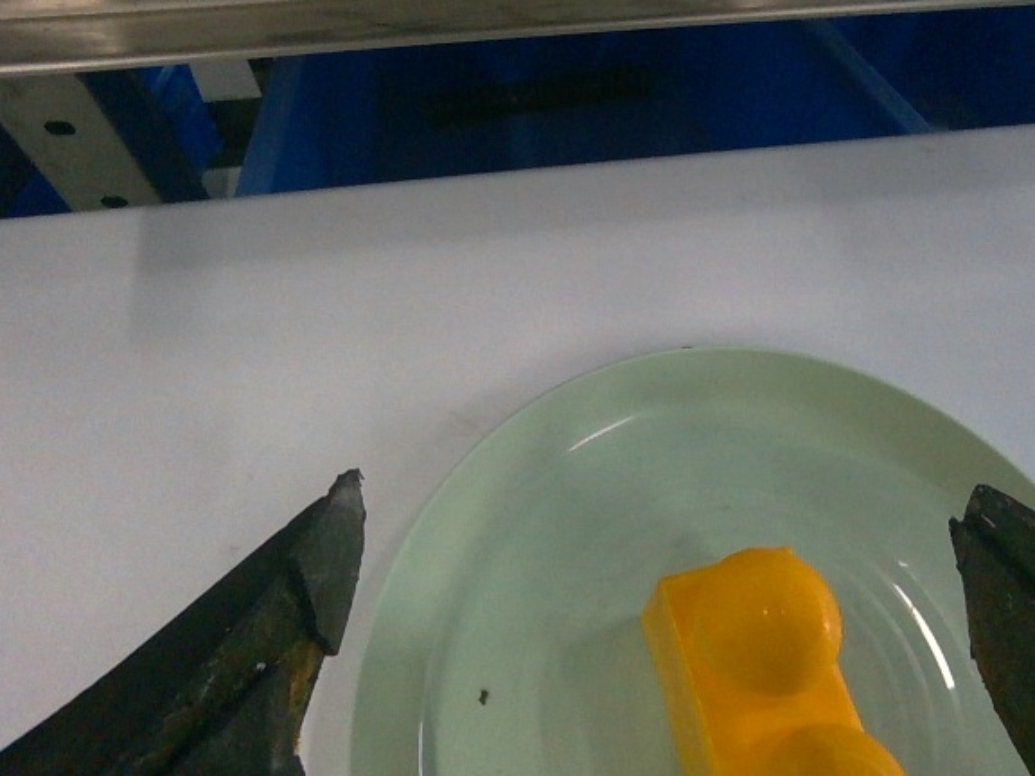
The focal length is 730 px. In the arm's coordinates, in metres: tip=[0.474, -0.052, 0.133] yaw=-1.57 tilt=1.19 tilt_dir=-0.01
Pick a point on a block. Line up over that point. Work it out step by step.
Block: at (766, 658)
Where the gripper would land: (627, 689)
Error right in the image: about 0.022 m
Error up in the image: about -0.007 m (measured in the arm's xy plane; from this camera angle, the point appears above the landing spot)
Image right, in the arm's axes = (cos(yaw), sin(yaw)) = (cos(-1.57), sin(-1.57)) = (0.001, -1.000)
Image up, in the arm's axes = (-sin(yaw), cos(yaw)) = (1.000, 0.001)
Move = error right * image right + error up * image up = 0.022 * (0.001, -1.000) + (-0.007) * (1.000, 0.001) = (-0.007, -0.022) m
Goal = tip + move = (0.474, -0.052) + (-0.007, -0.022) = (0.467, -0.074) m
Distance to move = sqrt((-0.007)^2 + (-0.022)^2) = 0.023 m
Already lined up (within 0.02 m)? 0.023 >= 0.02, so no
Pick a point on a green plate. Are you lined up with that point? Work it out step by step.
Green plate: at (538, 597)
Where the gripper would land: (627, 689)
Error right in the image: about -0.022 m
Error up in the image: about 0.022 m
Image right, in the arm's axes = (cos(yaw), sin(yaw)) = (cos(-1.57), sin(-1.57)) = (0.001, -1.000)
Image up, in the arm's axes = (-sin(yaw), cos(yaw)) = (1.000, 0.001)
Move = error right * image right + error up * image up = -0.022 * (0.001, -1.000) + 0.022 * (1.000, 0.001) = (0.022, 0.022) m
Goal = tip + move = (0.474, -0.052) + (0.022, 0.022) = (0.496, -0.030) m
Distance to move = sqrt(0.022^2 + 0.022^2) = 0.031 m
Lined up (within 0.02 m)? 0.031 >= 0.02, so no
